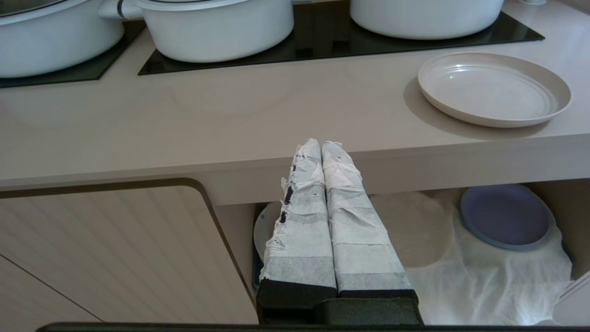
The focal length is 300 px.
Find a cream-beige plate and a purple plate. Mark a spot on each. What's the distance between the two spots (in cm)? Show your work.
Cream-beige plate: at (494, 90), depth ≈ 47.0 cm
Purple plate: at (507, 216), depth ≈ 78.0 cm
Offset in the image plane ≈ 34.4 cm
Depth offset = 78.0 − 47.0 = 31.0 cm
Distance = √(offset in the image plane² + depth offset²) = √(34.4² + 31.0²) = 46.3 cm
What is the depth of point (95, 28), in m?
0.665
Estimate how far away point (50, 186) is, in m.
0.454
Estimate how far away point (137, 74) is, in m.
0.610
